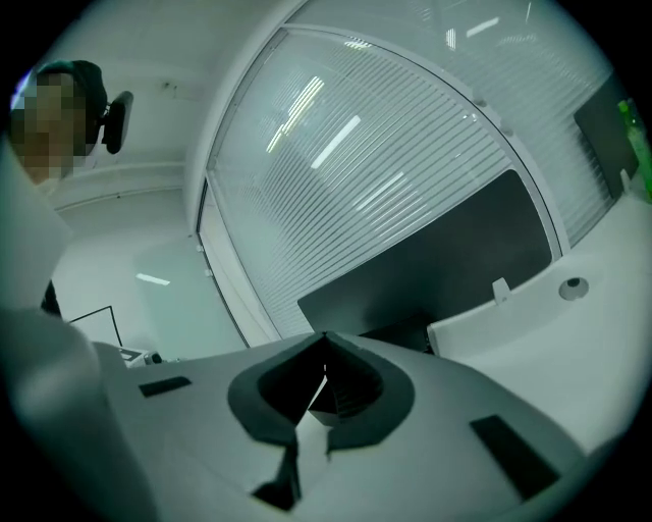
Using depth, how far is the spot at (439, 274) from the spot at (281, 317)?
Answer:
77.1 centimeters
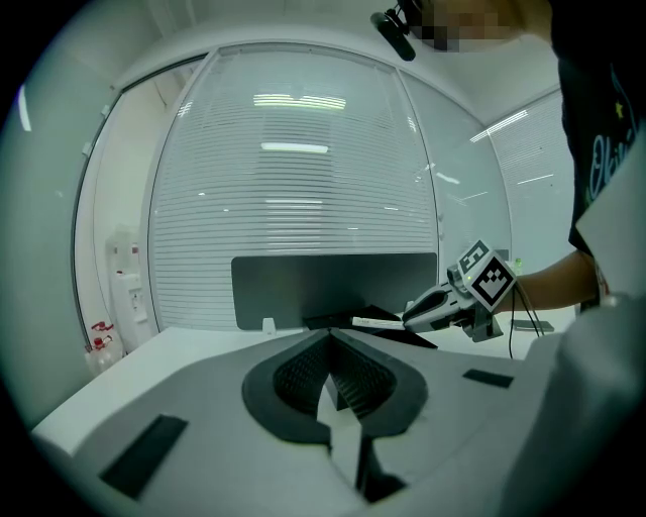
Using depth, how far is the spot at (257, 326) from the spot at (400, 206)?
Answer:
70.1 centimeters
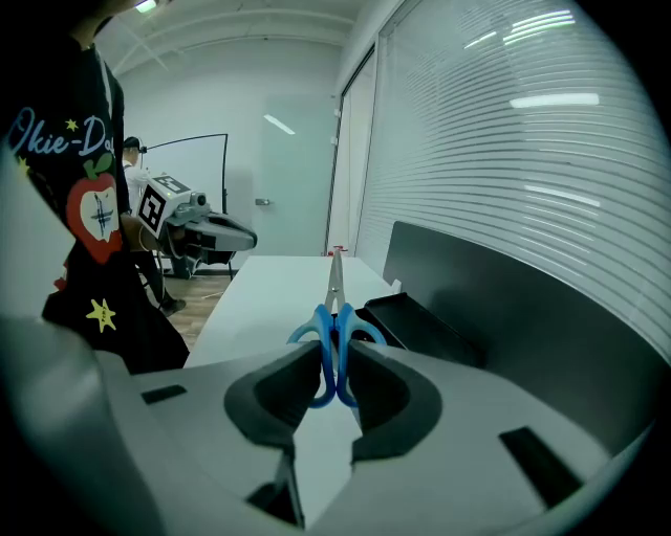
Using depth, how far is the spot at (324, 266) from the spot at (268, 152)?
Answer:
161.2 centimeters
